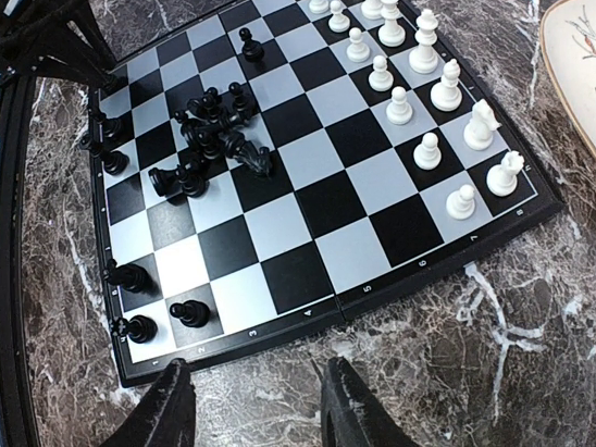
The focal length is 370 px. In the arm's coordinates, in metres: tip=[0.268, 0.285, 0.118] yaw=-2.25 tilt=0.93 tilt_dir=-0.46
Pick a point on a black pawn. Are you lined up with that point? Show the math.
Black pawn: at (193, 313)
Going straight down, the gripper lands at: (315, 363)
Gap right in the image ≈ -0.063 m
Gap up in the image ≈ 0.029 m
Image right, in the arm's axes = (cos(yaw), sin(yaw)) = (cos(-2.25), sin(-2.25)) = (-0.628, -0.778)
Image up, in the arm's axes = (-sin(yaw), cos(yaw)) = (0.778, -0.628)
Move = gap right · image right + gap up · image up = -0.063 · (-0.628, -0.778) + 0.029 · (0.778, -0.628) = (0.062, 0.031) m
New position = tip + move = (0.268, 0.285) + (0.062, 0.031) = (0.330, 0.316) m
Length of the move = √(0.062² + 0.031²) = 0.069 m
Lined up (within 0.02 m)? 0.069 ≥ 0.02, so no
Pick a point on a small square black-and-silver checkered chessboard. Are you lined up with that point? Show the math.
Small square black-and-silver checkered chessboard: at (292, 251)
Going straight down, the gripper lands at: (315, 363)
Gap right in the image ≈ -0.008 m
Gap up in the image ≈ 0.062 m
Image right, in the arm's axes = (cos(yaw), sin(yaw)) = (cos(-2.25), sin(-2.25)) = (-0.628, -0.778)
Image up, in the arm's axes = (-sin(yaw), cos(yaw)) = (0.778, -0.628)
Move = gap right · image right + gap up · image up = -0.008 · (-0.628, -0.778) + 0.062 · (0.778, -0.628) = (0.053, -0.033) m
New position = tip + move = (0.268, 0.285) + (0.053, -0.033) = (0.321, 0.252) m
Length of the move = √(0.053² + (-0.033)²) = 0.062 m
Lined up (within 0.02 m)? 0.062 ≥ 0.02, so no
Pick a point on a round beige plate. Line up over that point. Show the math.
Round beige plate: at (562, 27)
Going straight down, the gripper lands at: (315, 363)
Gap right in the image ≈ 0.214 m
Gap up in the image ≈ 0.198 m
Image right, in the arm's axes = (cos(yaw), sin(yaw)) = (cos(-2.25), sin(-2.25)) = (-0.628, -0.778)
Image up, in the arm's axes = (-sin(yaw), cos(yaw)) = (0.778, -0.628)
Move = gap right · image right + gap up · image up = 0.214 · (-0.628, -0.778) + 0.198 · (0.778, -0.628) = (0.020, -0.291) m
New position = tip + move = (0.268, 0.285) + (0.020, -0.291) = (0.288, -0.006) m
Length of the move = √(0.020² + (-0.291)²) = 0.292 m
Already lined up (within 0.02 m)? 0.292 ≥ 0.02, so no
